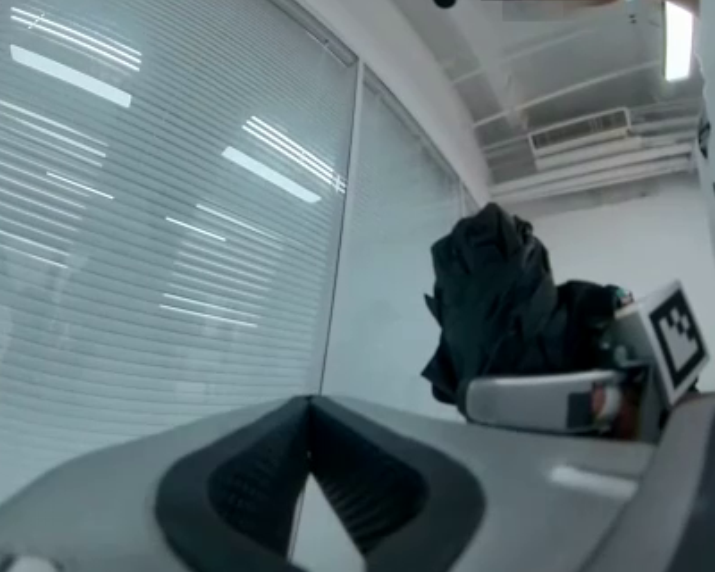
- What's the distance to the blinds located at (72, 220) from the camera position, in cm? It may not be in the frame, in which case answer "none".
- 35.8 cm
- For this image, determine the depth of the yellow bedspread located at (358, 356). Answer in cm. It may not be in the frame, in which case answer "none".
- none
- Give the depth of the surface at (440, 88) relative to the camera. Answer in cm.
- 227.4 cm
